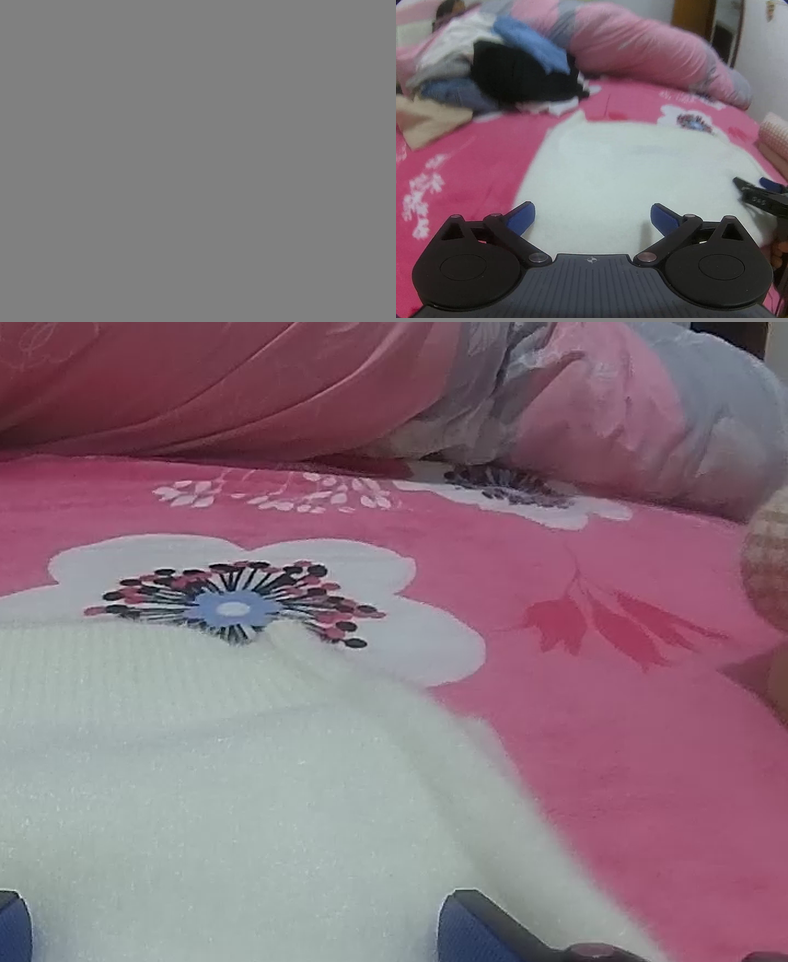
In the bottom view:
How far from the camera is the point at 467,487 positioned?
0.705 meters

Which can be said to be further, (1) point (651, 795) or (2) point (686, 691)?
(2) point (686, 691)

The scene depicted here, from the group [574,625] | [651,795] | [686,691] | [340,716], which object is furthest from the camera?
[574,625]

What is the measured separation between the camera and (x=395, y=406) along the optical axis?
65.9cm

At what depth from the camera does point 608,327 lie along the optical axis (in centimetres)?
78.5

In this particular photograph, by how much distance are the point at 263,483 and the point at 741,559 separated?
0.347 metres

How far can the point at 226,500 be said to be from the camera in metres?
0.542

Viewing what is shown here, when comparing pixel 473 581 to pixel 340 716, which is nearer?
pixel 340 716

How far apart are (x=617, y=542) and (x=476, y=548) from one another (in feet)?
0.506

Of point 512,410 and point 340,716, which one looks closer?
point 340,716

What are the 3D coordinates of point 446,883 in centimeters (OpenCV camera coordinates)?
(1.0, 4.3, 14.4)

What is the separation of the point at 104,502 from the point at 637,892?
42.5 cm

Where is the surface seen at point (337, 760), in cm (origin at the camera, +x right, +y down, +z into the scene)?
(-1.2, 2.5, 17.3)

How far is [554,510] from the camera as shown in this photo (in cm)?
67.8

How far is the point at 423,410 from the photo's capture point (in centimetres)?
67.8

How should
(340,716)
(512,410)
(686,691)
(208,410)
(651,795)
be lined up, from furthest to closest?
1. (512,410)
2. (208,410)
3. (686,691)
4. (651,795)
5. (340,716)

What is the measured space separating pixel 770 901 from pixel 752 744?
121 millimetres

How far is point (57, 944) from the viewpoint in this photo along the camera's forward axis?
4.59 inches

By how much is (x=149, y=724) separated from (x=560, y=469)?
2.144 feet

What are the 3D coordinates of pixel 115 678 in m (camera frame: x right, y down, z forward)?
(-0.070, 0.009, 0.198)

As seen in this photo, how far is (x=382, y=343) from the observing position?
61.4 cm

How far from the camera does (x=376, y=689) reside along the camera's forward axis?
0.206m
